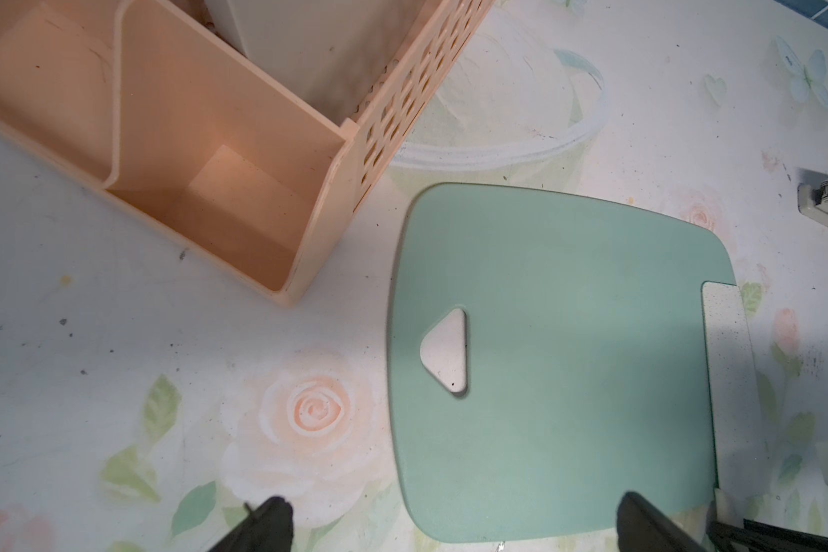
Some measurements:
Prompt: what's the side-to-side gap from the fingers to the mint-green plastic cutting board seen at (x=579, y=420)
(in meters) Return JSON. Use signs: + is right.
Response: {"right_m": 0.095}

